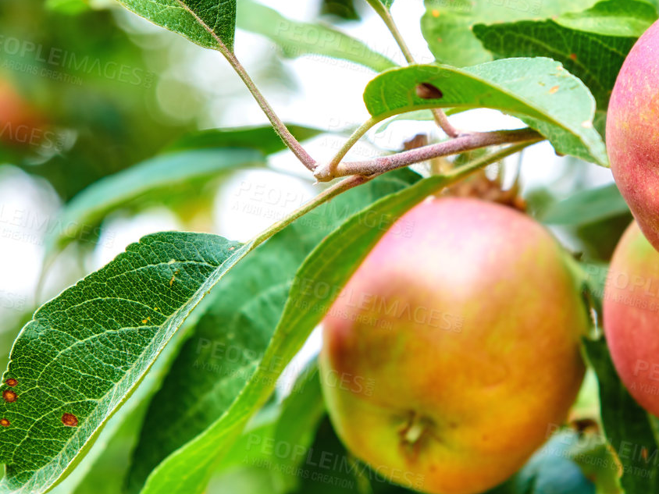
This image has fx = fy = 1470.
Query: Which object, the green leaf near (272,362) or the leaf with hole near (500,94), has more distance to the camera?
Result: the green leaf
